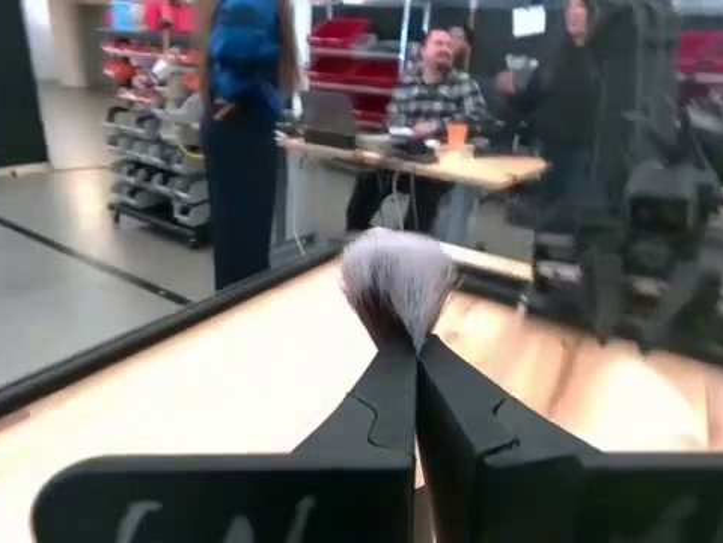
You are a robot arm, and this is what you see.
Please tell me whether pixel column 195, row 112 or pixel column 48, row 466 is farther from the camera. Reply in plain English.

Pixel column 195, row 112 is further.

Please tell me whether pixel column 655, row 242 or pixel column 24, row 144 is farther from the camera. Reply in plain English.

Pixel column 24, row 144 is further.

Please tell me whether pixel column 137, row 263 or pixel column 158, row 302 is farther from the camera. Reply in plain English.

Pixel column 137, row 263 is further.

